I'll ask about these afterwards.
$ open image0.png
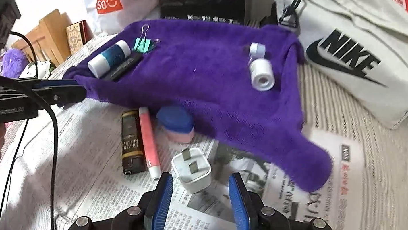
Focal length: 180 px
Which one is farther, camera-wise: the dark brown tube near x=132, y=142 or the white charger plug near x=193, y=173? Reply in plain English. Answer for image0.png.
Given the dark brown tube near x=132, y=142 and the white charger plug near x=193, y=173, the farther one from the lens is the dark brown tube.
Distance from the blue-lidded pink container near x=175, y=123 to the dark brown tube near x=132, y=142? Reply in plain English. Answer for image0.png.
Measured point to point, the dark brown tube near x=132, y=142 and the blue-lidded pink container near x=175, y=123 are 2.2 inches apart.
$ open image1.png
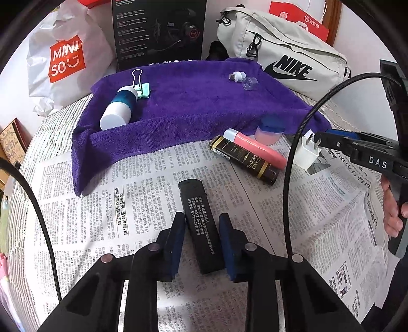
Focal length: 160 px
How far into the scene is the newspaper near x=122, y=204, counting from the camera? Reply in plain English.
The distance between the lens and the newspaper near x=122, y=204 is 5.1 inches.
